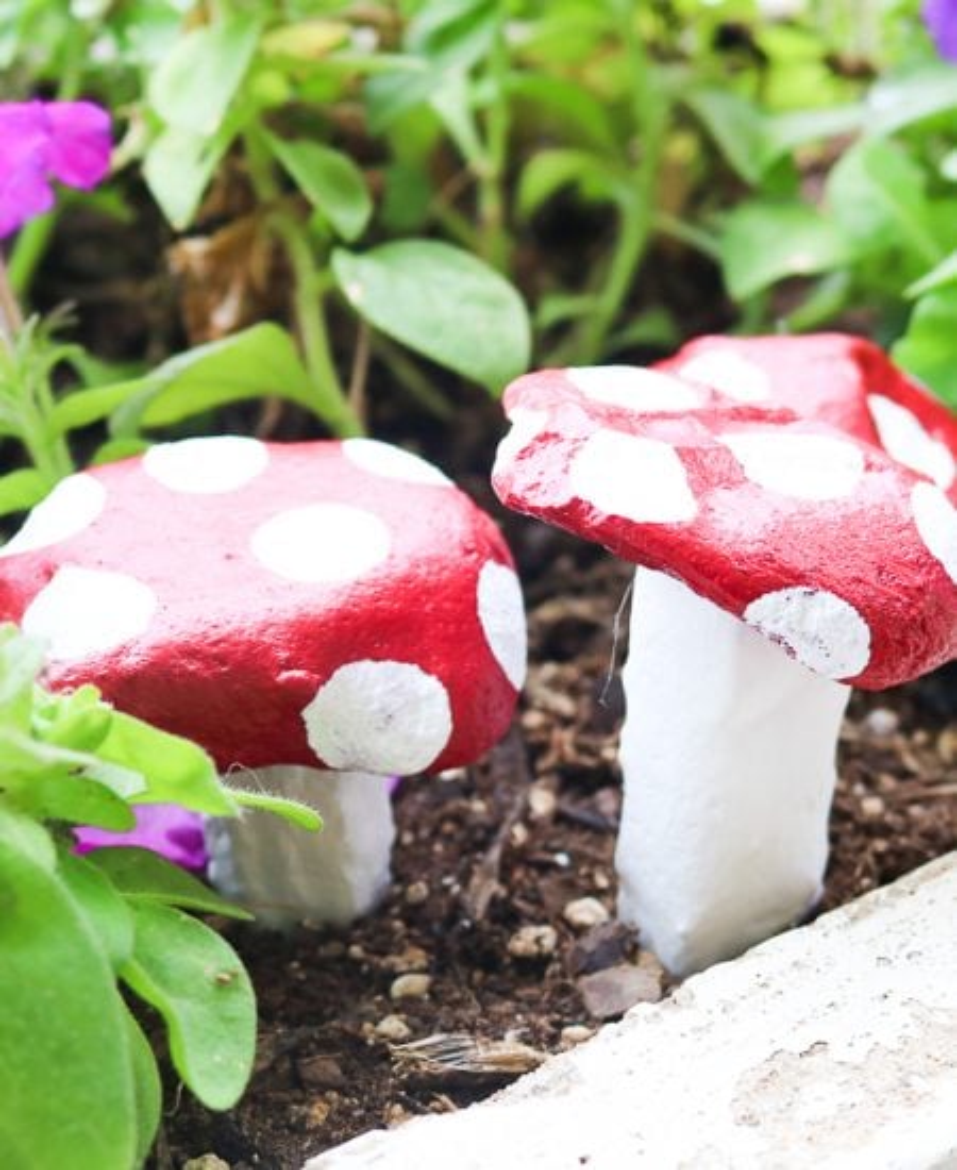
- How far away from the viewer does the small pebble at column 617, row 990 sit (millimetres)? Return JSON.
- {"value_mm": 575}
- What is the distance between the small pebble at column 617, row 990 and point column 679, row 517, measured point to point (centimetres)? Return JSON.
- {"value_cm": 12.8}
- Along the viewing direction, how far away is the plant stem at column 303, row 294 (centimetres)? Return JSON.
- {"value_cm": 72.3}
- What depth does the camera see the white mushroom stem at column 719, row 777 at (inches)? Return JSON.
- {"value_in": 21.9}
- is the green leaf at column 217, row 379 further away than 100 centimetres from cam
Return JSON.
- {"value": false}
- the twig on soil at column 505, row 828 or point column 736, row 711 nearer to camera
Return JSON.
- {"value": "point column 736, row 711"}
